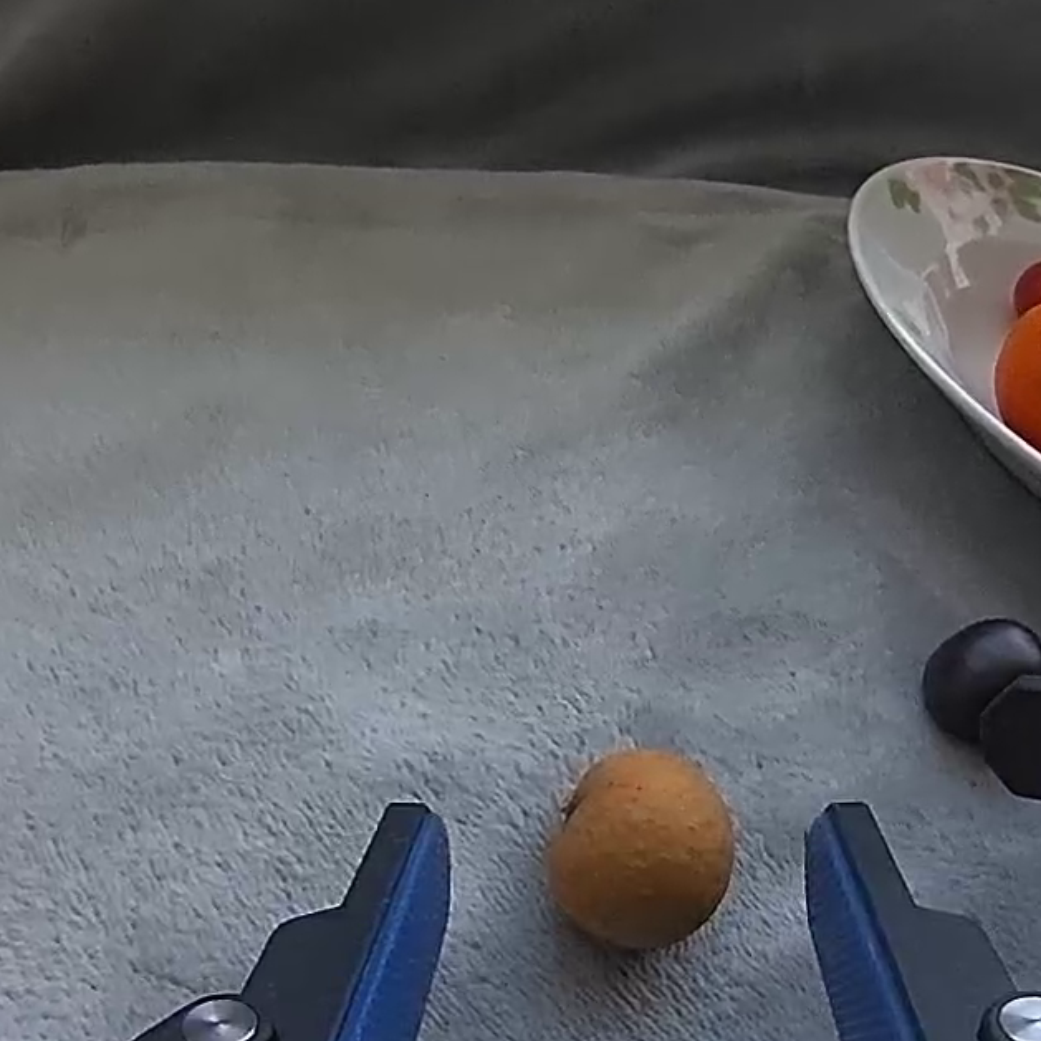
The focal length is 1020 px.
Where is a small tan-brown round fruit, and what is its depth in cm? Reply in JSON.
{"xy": [642, 851], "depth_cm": 12.4}
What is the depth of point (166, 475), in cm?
17.1
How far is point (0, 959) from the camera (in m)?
0.11
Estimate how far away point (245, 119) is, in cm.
26.3
